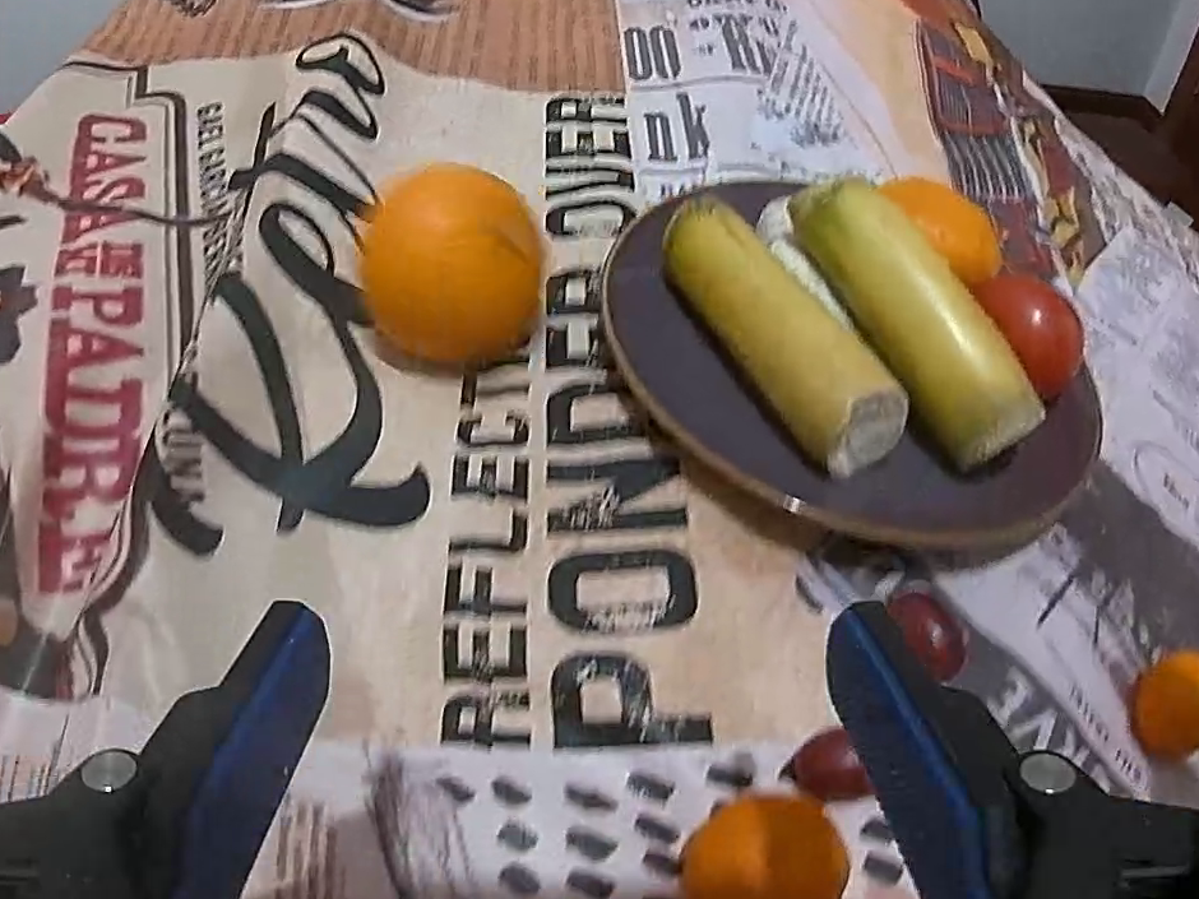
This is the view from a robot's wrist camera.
What sign is the printed newspaper-style cloth located at (107, 408)'s horizontal offset from centre if rightward counts as positive, negative or positive?
negative
A vertical line starts at the photo's centre and slides sideways. To reach a side edge without ever crossing the dark round plate located at (915, 500), which way should it slide, right or left?
left
